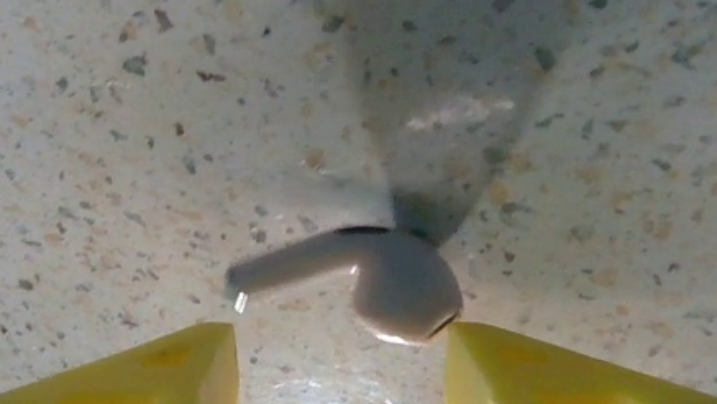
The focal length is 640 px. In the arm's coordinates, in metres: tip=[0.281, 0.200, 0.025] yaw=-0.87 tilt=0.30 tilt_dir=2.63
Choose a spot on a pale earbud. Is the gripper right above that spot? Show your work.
Pale earbud: at (406, 288)
Spot straight below the gripper: (350, 322)
Error right in the image ≈ 0.008 m
Error up in the image ≈ 0.008 m
Image right, in the arm's axes = (cos(yaw), sin(yaw)) = (cos(-0.87), sin(-0.87)) = (0.645, -0.764)
Image up, in the arm's axes = (-sin(yaw), cos(yaw)) = (0.764, 0.645)
Move = error right × image right + error up × image up = 0.008 × (0.645, -0.764) + 0.008 × (0.764, 0.645) = (0.011, -0.001) m
New position = tip + move = (0.281, 0.200) + (0.011, -0.001) = (0.292, 0.199) m
Distance to move = √(0.011² + (-0.001)²) = 0.011 m
Lined up (within 0.02 m)? 0.011 < 0.02, so yes
